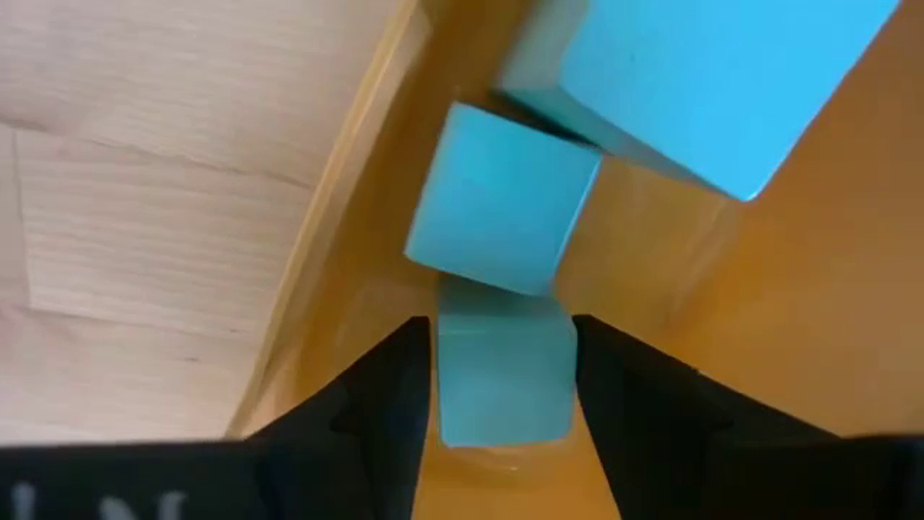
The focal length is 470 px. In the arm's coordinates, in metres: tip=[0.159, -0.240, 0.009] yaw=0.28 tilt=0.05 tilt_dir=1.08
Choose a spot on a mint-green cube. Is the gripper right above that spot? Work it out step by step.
Mint-green cube: at (503, 390)
Spot straight below the gripper: (505, 335)
Gap right in the picture ≈ -0.001 m
Gap up in the picture ≈ -0.005 m
Picture right, in the arm's axes = (cos(yaw), sin(yaw)) = (cos(0.28), sin(0.28)) = (0.961, 0.276)
Picture up, in the arm's axes = (-sin(yaw), cos(yaw)) = (-0.276, 0.961)
Move = gap right × picture right + gap up × picture up = -0.001 × (0.961, 0.276) + (-0.005) × (-0.276, 0.961) = (0.000, -0.005) m
Goal = tip + move = (0.159, -0.240) + (0.000, -0.005) = (0.159, -0.245) m
Distance to move = √(0.000² + (-0.005)²) = 0.005 m
Lined up (within 0.02 m)? 0.005 < 0.02, so yes
